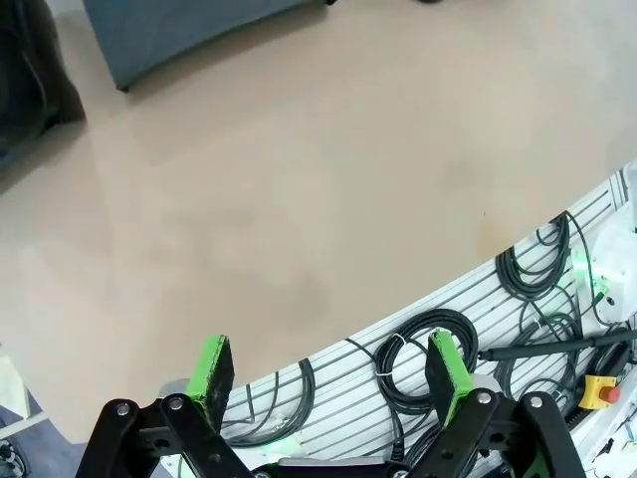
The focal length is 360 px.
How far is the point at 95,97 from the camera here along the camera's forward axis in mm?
299

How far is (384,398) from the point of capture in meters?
0.524

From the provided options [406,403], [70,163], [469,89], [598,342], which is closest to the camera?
[70,163]

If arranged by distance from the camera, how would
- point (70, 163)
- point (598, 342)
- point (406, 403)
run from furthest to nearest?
point (598, 342) → point (406, 403) → point (70, 163)

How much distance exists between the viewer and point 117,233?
322mm

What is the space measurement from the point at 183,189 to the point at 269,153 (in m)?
0.089

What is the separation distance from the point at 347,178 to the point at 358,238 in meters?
0.060

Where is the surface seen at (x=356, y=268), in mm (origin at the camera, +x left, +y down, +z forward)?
(-39, 25, 360)

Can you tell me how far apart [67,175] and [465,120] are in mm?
430

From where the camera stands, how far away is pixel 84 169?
30.8cm

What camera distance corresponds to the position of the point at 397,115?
13.60 inches

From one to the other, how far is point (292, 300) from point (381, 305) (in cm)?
9.4

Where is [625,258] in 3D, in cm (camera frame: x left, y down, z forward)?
(-56.6, 2.8, 48.6)

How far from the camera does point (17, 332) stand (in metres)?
0.316

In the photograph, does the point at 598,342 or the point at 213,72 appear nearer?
the point at 213,72

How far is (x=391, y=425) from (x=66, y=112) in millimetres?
635

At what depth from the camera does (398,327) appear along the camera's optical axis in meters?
0.528

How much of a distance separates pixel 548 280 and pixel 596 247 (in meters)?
0.142

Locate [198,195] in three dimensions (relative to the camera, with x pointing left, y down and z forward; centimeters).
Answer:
(11.4, -4.5, 32.9)

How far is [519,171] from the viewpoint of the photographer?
37.3 centimetres

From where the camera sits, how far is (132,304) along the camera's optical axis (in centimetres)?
33.3

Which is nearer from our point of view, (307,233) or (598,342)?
(307,233)

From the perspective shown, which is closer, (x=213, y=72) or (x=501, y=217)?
(x=213, y=72)
